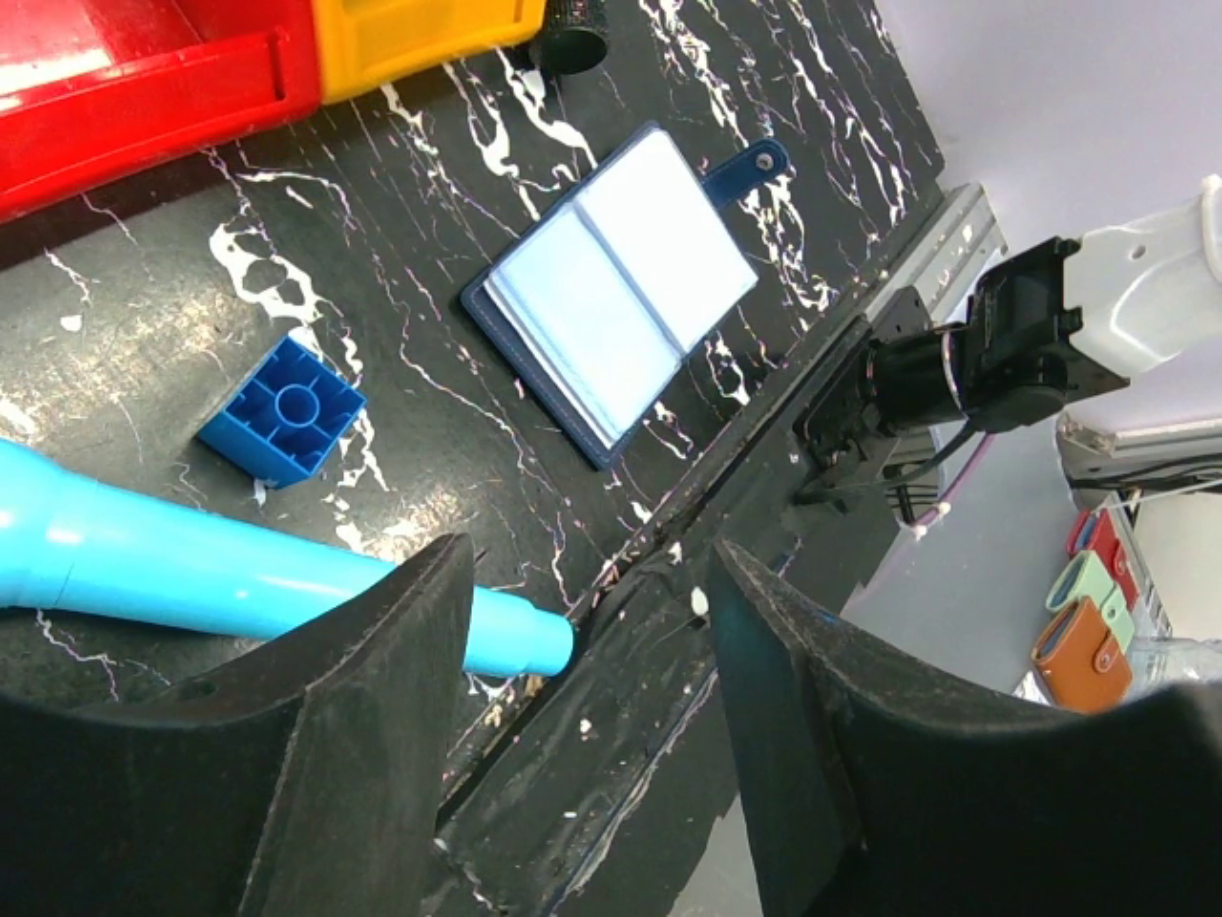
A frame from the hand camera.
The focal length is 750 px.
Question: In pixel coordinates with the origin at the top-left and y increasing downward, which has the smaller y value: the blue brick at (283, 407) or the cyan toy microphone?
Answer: the blue brick

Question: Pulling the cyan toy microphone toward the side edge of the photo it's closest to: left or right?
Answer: left

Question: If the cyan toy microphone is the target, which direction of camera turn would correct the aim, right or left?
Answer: left

